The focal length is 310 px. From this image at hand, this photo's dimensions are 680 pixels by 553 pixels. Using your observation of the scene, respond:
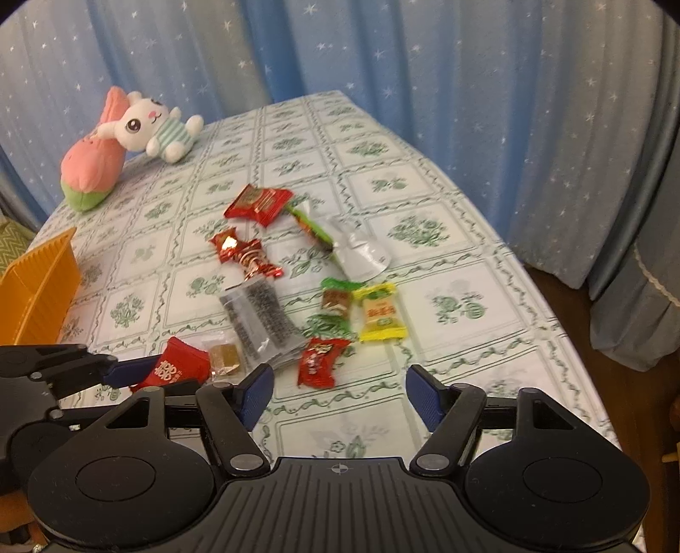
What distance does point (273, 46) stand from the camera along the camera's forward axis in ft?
1.896

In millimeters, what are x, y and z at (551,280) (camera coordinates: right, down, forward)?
(884, -60, 1108)

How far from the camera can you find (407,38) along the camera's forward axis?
1.815ft

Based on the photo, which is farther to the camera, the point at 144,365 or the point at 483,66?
the point at 483,66

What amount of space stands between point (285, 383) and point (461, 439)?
160mm

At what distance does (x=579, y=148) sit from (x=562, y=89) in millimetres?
203

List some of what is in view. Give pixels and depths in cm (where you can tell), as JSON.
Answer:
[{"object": "green candy", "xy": [336, 296], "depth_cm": 23.3}, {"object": "large red packet", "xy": [257, 204], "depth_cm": 31.1}, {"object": "small red candy", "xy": [319, 362], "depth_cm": 19.7}, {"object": "orange tray", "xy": [38, 289]}, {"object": "yellow candy", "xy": [381, 313], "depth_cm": 22.0}]

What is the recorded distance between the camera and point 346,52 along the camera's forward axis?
587mm

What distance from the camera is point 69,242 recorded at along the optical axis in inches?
11.51

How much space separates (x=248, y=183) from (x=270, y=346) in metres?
0.263

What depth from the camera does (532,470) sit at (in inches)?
1.89

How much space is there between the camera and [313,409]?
194 mm

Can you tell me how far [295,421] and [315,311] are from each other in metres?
0.088

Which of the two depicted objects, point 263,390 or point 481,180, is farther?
point 481,180

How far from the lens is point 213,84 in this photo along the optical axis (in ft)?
2.117

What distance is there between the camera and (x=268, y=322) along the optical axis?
0.218 meters

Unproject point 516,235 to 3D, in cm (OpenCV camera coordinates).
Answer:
(67.3, -22.2, 105.8)
